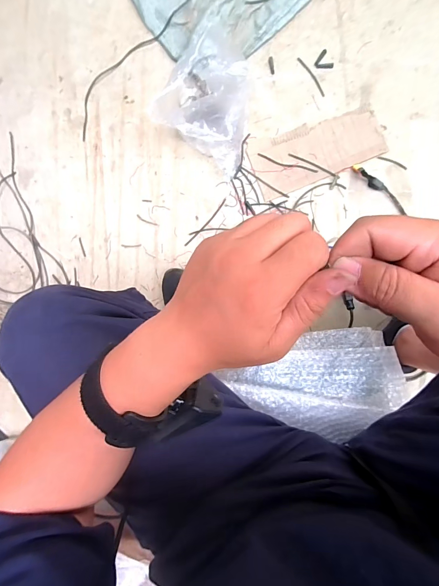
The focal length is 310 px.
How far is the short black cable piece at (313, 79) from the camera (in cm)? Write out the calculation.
Edge pixels: (299, 57), (325, 95)
Actual span ≈ 10.9 cm
Span in pixels = √((325 − 299)² + (95 − 57)²) = 46 px
Depth = focal length × actual span / span in pixels = 310 × 10.9 / 46 = 73.5 cm
